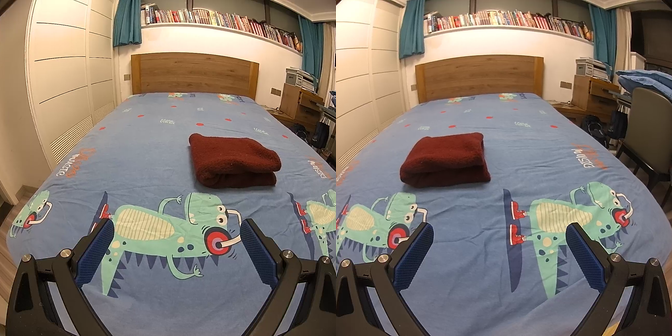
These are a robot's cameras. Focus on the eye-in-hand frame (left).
sensor-to-dark red garment at 233,160 distance ... 383 millimeters
extra depth of the spot at 131,44 over the wide bed at 149,145 ... 852 millimeters
depth at the spot at 110,96 ... 1735 millimeters
more distant: the spot at 169,263 or the spot at 203,288 ... the spot at 169,263
